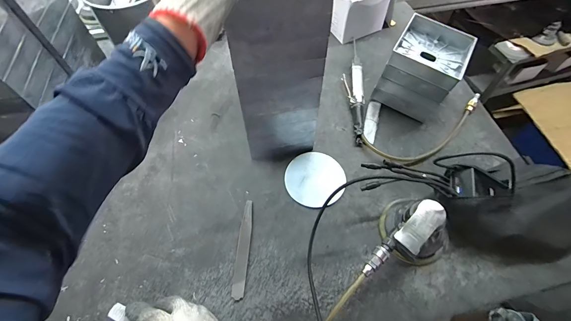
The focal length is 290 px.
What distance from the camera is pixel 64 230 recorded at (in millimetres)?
237

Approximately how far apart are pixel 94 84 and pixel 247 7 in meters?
0.181

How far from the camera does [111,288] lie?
1.565 feet

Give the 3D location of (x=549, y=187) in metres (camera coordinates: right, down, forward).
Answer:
(0.446, 0.045, 0.491)

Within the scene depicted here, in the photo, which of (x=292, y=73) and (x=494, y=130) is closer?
(x=292, y=73)

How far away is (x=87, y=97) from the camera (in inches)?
9.26

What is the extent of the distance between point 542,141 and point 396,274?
131.4 centimetres

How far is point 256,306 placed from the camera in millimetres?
462

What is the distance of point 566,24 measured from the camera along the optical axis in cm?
124.3

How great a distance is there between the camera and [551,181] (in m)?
0.495

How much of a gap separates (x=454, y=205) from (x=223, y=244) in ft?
1.302

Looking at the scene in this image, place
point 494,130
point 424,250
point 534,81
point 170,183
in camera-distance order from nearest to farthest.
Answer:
point 424,250 < point 170,183 < point 494,130 < point 534,81

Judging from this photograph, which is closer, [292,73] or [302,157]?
[292,73]

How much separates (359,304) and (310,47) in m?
0.396

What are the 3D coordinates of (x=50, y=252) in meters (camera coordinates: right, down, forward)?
(-0.187, 0.073, 0.231)

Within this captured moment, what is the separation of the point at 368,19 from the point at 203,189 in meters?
0.585

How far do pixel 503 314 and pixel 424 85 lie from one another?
32.11 inches

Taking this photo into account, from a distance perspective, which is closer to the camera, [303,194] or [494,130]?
[303,194]

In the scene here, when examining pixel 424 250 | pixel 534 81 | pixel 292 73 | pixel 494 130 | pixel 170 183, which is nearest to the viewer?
pixel 292 73

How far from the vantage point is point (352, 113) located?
2.103 feet

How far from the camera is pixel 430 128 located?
0.636m

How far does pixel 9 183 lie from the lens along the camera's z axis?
206mm

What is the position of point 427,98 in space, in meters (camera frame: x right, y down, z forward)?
(0.287, -0.125, 0.586)
